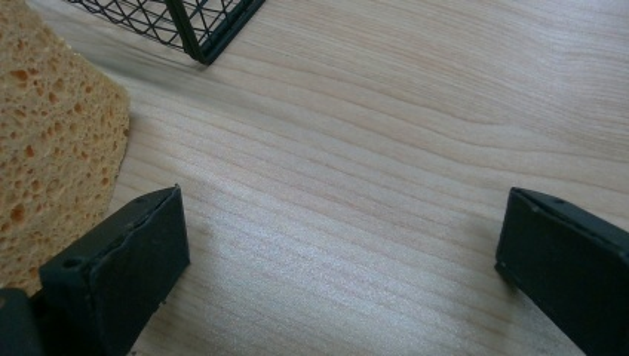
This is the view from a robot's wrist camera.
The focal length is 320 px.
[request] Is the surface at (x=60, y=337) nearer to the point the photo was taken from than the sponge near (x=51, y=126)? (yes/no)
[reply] Yes
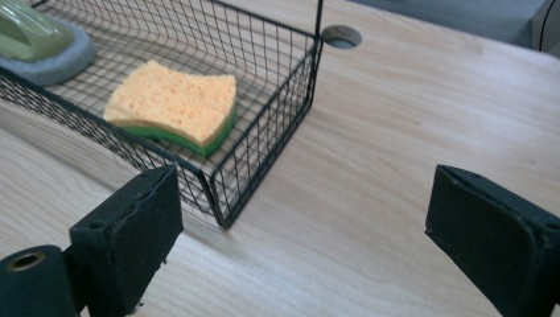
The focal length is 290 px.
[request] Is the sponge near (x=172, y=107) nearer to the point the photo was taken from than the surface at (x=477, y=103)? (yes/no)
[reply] Yes
